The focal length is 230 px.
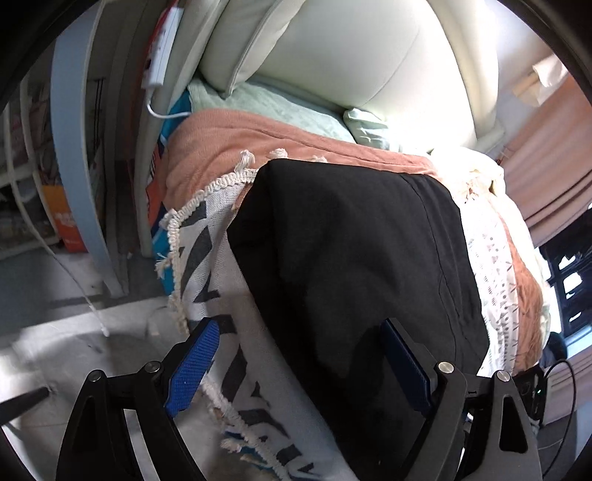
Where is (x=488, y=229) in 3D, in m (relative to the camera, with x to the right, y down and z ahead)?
(0.685, -0.097, 0.595)

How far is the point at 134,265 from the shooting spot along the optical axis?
0.428 m

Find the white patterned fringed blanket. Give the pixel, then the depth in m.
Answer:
(207, 236), 0.126 m

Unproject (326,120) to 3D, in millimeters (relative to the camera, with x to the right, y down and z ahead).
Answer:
(55, -258, 375)

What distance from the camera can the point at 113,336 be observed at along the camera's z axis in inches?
13.29

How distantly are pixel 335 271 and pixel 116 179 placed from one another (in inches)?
25.22

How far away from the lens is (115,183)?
43.6cm

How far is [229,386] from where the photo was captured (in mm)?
117

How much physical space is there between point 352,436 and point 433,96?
718 mm

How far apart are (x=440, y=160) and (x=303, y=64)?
0.720 metres

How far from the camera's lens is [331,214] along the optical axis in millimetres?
116

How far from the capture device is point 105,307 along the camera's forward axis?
0.350 meters

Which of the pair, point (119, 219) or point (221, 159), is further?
point (119, 219)

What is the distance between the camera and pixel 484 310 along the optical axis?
1.720 ft

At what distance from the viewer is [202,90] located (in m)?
0.192

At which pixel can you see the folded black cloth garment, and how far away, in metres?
[355, 259], 0.117 metres

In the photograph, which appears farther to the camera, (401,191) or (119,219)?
(119,219)

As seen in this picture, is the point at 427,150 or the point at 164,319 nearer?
the point at 164,319

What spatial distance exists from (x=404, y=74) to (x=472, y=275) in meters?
0.416
